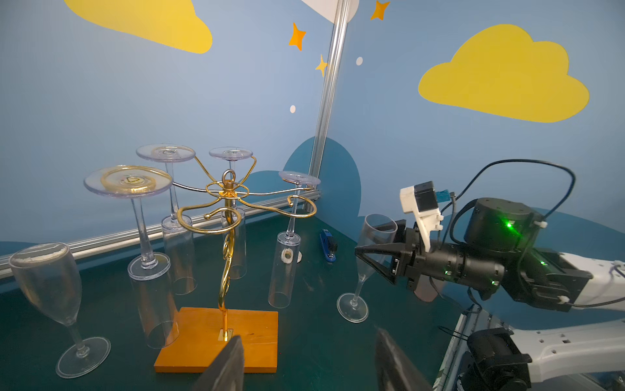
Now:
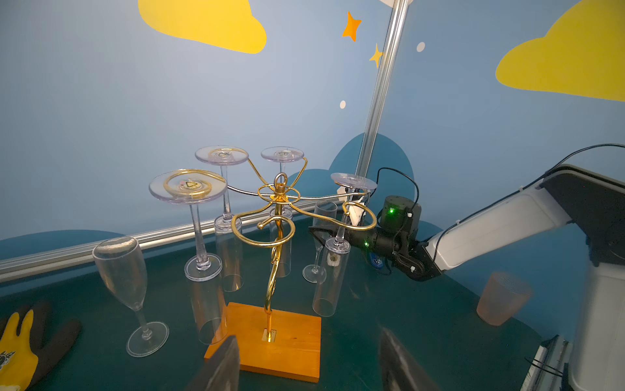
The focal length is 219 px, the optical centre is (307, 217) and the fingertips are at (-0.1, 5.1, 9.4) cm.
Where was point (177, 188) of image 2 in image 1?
[116, 183]
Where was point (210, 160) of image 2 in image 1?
[153, 157]
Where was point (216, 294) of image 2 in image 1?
[165, 297]
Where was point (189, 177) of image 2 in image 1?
[130, 173]
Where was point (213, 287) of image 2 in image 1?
[162, 290]
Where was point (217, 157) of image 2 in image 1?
[161, 154]
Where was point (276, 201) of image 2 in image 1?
[224, 197]
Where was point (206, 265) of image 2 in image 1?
[152, 264]
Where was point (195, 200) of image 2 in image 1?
[137, 194]
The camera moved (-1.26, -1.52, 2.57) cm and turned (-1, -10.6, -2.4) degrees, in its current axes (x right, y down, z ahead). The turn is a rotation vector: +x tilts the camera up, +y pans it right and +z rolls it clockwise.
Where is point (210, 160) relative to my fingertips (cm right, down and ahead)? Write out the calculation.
Match in image 1: (153, 157)
Lens distortion: small
Without the rotation = (153, 157) rotated by (1, 10.6, 2.4) degrees = (209, 154)
Disparity in y = 154 - 160 = -6 px, too small to triangulate
Depth ≈ 28.7 cm
Right of the camera ≈ -12.8 cm
Down from the camera ≈ -7.0 cm
Offset = (right, down, depth) - fingertips = (-12.8, -7.0, 28.7) - (-0.1, 5.1, 9.4) = (-12.7, -12.1, 19.3) cm
Between the fingers? no
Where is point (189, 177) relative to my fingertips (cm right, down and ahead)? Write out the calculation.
Match in image 1: (130, 173)
Lens distortion: small
Without the rotation = (130, 173) rotated by (1, 10.6, 2.4) degrees = (190, 169)
Disparity in y = 169 - 177 = -8 px, too small to triangulate
Depth ≈ 24.5 cm
Right of the camera ≈ -13.2 cm
Down from the camera ≈ -4.2 cm
Offset = (right, down, depth) - fingertips = (-13.2, -4.2, 24.5) - (-0.1, 5.1, 9.4) = (-13.1, -9.3, 15.1) cm
Between the fingers? no
